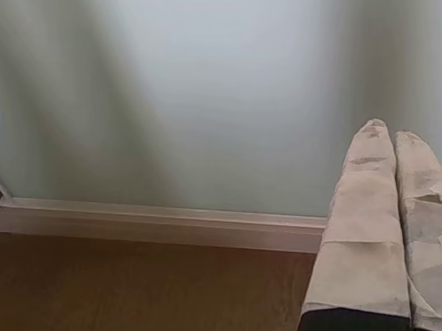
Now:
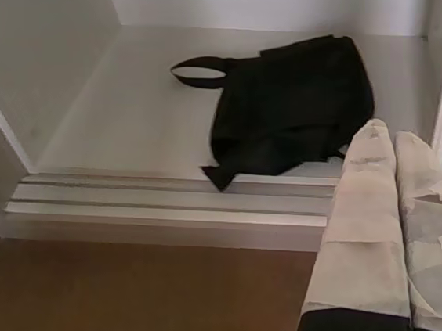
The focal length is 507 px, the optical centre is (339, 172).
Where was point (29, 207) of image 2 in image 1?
[24, 203]
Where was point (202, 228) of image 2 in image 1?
[194, 226]
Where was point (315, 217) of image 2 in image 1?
[307, 218]
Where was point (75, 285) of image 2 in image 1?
[67, 280]
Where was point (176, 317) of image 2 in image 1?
[166, 315]
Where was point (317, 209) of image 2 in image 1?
[309, 210]
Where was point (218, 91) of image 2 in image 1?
hidden
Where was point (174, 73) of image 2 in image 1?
hidden
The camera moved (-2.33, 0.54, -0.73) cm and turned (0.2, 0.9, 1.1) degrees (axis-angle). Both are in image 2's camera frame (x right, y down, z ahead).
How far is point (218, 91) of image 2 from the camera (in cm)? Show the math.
In image 1: hidden, so can't triangulate
Depth by eye ≈ 101.7 cm
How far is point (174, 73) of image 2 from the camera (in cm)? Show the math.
In image 1: hidden, so can't triangulate
Depth by eye ≈ 103.3 cm
